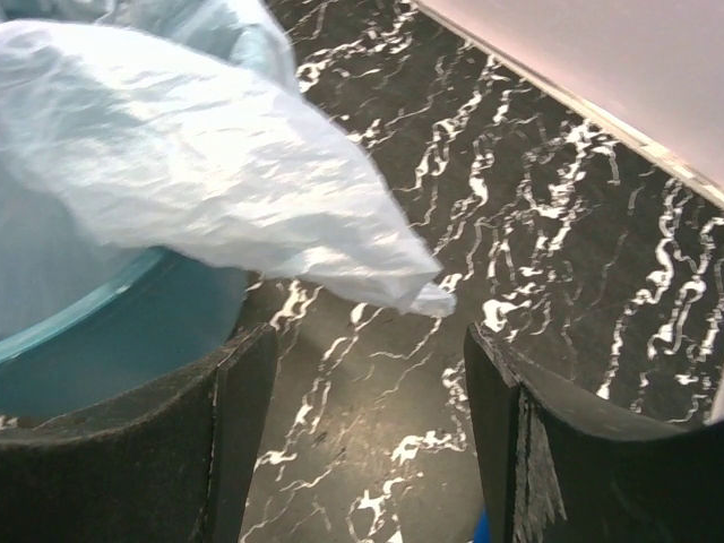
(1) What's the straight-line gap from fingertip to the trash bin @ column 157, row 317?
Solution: Measured from the fingertips, the trash bin @ column 157, row 317 is 0.086 m away.
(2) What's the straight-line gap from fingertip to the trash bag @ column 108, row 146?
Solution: Measured from the fingertips, the trash bag @ column 108, row 146 is 0.083 m away.
